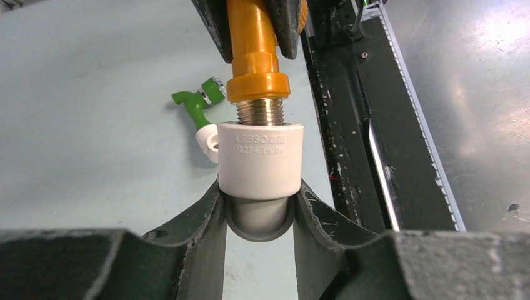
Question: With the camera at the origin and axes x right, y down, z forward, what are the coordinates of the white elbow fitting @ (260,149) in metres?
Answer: (-0.003, 0.000, 0.112)

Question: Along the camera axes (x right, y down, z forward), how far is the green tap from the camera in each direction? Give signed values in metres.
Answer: (-0.105, -0.079, 0.419)

